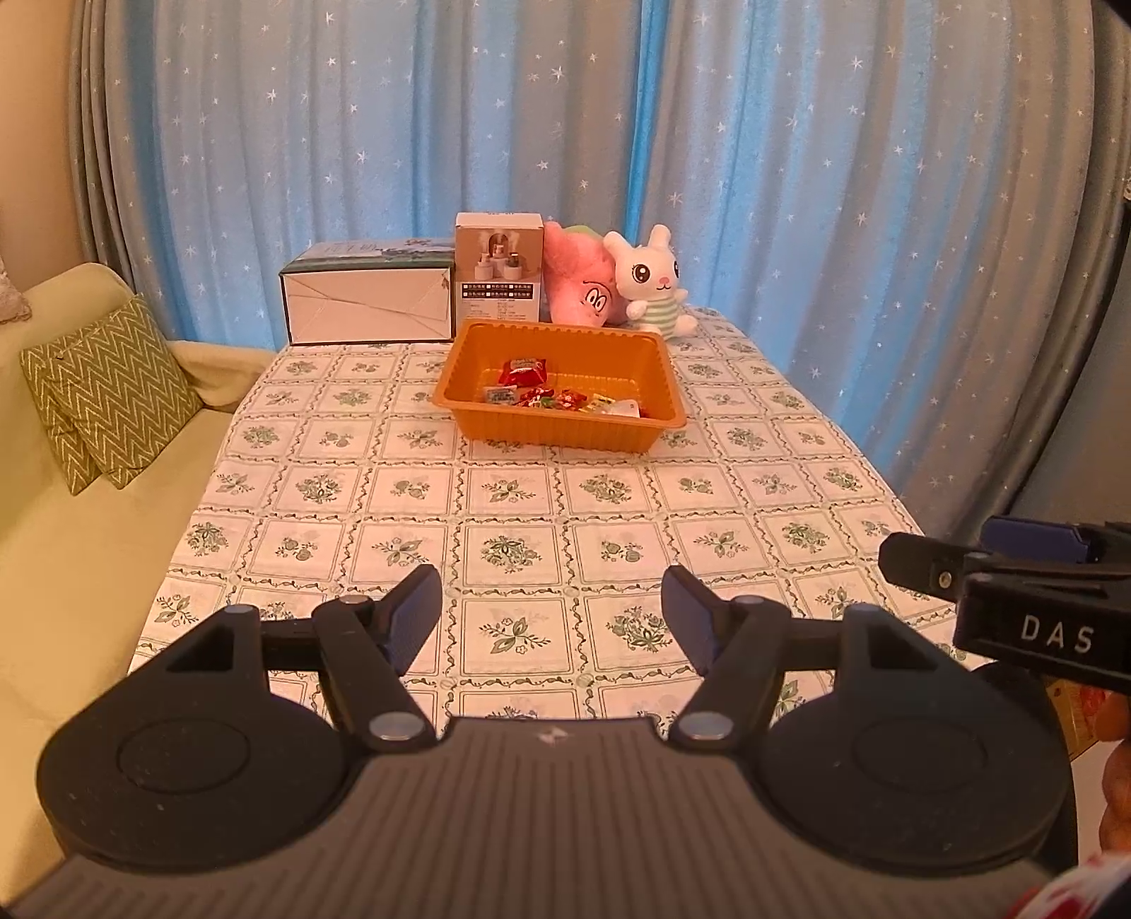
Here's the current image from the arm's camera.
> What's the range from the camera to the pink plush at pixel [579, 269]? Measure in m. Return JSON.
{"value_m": 0.804}
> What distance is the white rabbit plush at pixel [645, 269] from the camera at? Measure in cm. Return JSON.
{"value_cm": 77.8}
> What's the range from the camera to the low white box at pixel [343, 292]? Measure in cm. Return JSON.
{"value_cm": 73.8}
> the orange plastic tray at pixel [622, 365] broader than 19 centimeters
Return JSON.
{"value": true}
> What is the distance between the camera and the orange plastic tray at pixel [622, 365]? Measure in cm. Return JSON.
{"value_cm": 71.9}
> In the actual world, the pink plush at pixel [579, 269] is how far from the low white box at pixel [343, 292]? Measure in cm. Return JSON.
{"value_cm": 36.9}
